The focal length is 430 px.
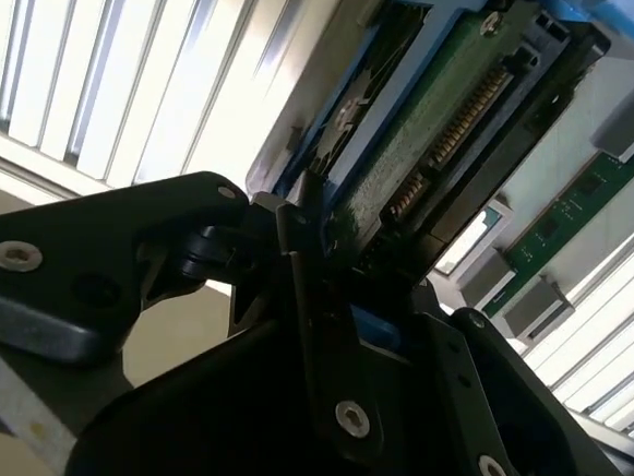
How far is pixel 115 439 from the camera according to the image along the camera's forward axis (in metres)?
0.053

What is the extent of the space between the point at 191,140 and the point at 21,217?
0.596ft

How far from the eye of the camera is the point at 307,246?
0.103 m

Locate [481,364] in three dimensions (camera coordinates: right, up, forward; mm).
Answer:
(40, -30, 102)

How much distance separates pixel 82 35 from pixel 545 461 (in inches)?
10.28

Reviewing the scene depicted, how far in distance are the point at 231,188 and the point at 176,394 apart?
58 mm

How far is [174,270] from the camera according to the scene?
3.78 inches

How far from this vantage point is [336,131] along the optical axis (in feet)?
0.524

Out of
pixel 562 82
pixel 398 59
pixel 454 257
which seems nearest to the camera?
pixel 562 82

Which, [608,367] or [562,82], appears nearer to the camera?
[562,82]

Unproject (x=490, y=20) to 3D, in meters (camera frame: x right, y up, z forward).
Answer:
(0.039, 0.048, 0.094)

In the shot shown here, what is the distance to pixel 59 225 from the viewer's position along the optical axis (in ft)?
0.241

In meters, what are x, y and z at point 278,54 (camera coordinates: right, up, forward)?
(-0.019, 0.094, 0.219)

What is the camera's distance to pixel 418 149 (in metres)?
0.101

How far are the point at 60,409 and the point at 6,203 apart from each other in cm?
27.1

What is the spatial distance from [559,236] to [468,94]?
16.7cm

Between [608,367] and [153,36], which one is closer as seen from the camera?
[153,36]

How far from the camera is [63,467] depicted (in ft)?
0.183

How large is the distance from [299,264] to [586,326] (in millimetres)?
275

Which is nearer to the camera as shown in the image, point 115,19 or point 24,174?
point 115,19

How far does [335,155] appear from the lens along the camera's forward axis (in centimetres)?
15.0

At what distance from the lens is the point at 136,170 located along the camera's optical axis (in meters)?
0.255

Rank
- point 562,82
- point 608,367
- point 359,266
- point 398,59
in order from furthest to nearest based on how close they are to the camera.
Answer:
1. point 608,367
2. point 398,59
3. point 359,266
4. point 562,82
